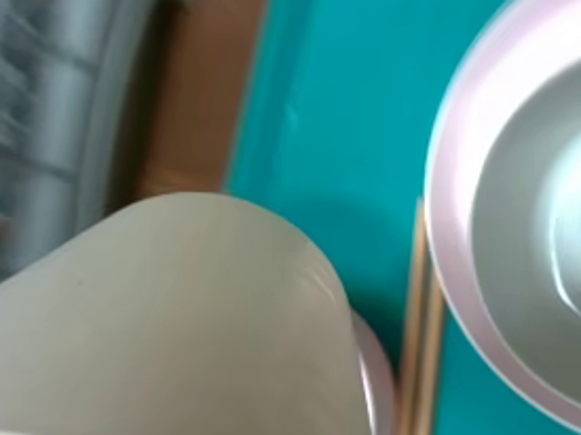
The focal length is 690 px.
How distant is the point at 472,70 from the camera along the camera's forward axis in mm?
272

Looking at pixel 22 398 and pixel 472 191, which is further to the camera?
pixel 472 191

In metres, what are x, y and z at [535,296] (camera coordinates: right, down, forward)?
(0.098, 0.031, 0.262)

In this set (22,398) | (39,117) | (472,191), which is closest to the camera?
(22,398)

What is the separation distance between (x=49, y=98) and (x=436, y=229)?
19.3 centimetres

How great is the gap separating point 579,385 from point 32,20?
0.282 m

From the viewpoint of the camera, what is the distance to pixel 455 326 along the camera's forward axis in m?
0.290

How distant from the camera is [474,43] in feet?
0.971

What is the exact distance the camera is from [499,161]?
27.6 centimetres

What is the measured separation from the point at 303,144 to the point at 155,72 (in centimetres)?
9.9

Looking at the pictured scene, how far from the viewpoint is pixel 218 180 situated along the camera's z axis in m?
0.372

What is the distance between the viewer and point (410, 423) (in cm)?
29.3

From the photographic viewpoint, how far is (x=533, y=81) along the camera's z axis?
0.270m

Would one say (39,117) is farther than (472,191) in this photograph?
Yes

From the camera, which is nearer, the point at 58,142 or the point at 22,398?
the point at 22,398

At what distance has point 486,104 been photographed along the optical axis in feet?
0.903

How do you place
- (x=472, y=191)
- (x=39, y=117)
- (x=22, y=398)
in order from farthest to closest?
(x=39, y=117) → (x=472, y=191) → (x=22, y=398)

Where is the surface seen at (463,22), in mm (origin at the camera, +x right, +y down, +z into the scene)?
(77, -86, 299)

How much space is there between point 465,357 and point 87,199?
0.202 meters

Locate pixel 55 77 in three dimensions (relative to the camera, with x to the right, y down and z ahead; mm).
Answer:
(-108, -65, 342)

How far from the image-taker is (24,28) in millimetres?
328

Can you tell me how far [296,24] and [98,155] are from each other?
119 mm
